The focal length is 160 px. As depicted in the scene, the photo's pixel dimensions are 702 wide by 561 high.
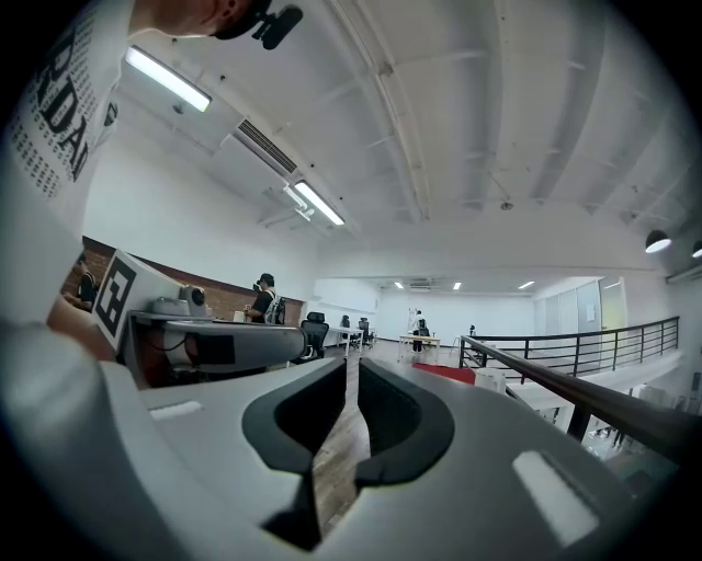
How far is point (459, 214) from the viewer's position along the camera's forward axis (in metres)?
2.86

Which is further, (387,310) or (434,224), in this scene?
(387,310)

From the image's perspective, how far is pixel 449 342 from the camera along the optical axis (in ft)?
18.59

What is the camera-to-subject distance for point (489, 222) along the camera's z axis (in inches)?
100.25

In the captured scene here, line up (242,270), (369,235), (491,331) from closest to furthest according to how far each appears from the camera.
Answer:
1. (242,270)
2. (369,235)
3. (491,331)

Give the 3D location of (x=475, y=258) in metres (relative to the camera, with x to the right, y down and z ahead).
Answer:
(2.223, -0.395, 2.597)

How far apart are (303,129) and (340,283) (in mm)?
4144

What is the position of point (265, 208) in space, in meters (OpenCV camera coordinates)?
(-1.730, -1.412, 2.915)

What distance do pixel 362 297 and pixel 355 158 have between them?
507.8cm

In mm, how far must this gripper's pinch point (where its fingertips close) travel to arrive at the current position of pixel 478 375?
775

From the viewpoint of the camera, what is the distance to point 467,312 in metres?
5.58

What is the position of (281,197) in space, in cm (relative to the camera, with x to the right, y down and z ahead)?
(-129.7, -148.4, 267.2)

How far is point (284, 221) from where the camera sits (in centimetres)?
338.2

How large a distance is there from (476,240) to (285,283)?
13.043 feet

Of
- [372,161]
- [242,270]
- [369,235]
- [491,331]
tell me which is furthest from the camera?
[491,331]

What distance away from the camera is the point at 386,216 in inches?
130.54

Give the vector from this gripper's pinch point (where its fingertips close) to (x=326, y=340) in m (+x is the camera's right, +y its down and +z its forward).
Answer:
(-0.831, 1.841, 4.844)

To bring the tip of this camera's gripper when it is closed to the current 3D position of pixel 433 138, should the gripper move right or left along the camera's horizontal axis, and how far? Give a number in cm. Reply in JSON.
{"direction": "right", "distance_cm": 105.3}

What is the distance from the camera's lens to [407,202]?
2.69 meters

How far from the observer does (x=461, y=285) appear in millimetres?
5648

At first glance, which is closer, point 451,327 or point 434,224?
point 434,224

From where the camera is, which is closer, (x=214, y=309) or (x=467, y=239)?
(x=214, y=309)

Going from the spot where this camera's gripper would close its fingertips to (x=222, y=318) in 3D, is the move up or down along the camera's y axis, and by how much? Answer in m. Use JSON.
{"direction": "down", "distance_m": 0.613}

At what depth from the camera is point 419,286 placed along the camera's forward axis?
5.97m

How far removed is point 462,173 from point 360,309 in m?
5.40

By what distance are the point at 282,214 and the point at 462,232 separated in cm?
328.1

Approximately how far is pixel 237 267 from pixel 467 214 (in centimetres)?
446.6
